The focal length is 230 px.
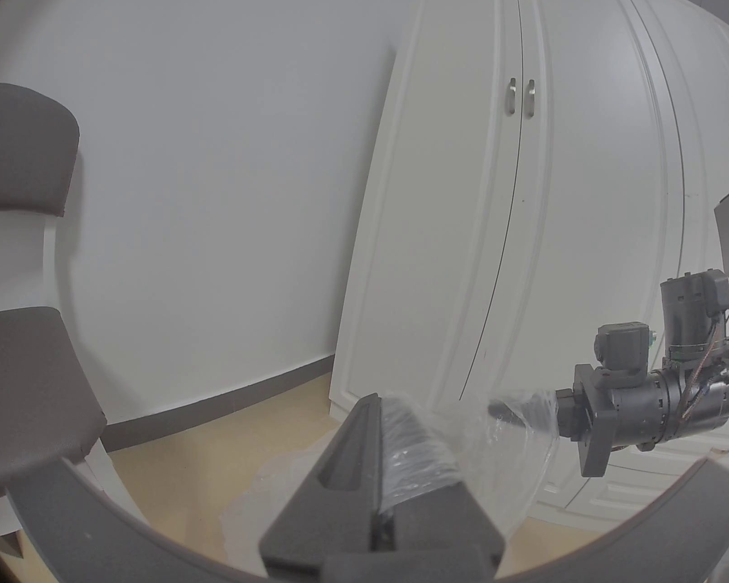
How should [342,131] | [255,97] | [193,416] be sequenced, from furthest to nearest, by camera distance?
1. [342,131]
2. [193,416]
3. [255,97]

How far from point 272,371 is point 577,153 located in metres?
1.092

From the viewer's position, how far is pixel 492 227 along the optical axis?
45.2cm

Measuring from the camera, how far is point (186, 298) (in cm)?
51.4

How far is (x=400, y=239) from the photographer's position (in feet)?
1.922

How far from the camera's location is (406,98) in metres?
0.542

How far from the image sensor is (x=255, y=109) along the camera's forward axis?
490mm

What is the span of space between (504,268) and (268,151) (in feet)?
2.227

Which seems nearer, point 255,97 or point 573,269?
point 573,269

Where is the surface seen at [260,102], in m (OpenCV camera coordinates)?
(-0.291, -0.505, 0.492)

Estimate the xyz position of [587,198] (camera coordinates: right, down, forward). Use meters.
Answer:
(0.453, -0.185, 0.329)

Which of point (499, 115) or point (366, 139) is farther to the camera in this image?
point (366, 139)

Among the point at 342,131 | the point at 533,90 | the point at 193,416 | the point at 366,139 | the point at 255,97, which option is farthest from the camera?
the point at 366,139

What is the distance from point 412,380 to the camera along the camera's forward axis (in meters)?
0.588

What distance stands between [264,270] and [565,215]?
78.8cm

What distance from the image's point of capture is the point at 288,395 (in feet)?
2.856

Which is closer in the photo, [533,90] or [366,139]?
[533,90]

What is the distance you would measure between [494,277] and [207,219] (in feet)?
2.257

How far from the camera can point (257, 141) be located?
0.533 meters

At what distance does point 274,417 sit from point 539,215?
37.94 inches

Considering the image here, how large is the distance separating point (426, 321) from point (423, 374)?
139 mm

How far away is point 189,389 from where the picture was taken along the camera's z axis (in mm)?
562

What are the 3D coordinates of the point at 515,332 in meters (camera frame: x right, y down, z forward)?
(0.321, 0.092, 0.438)
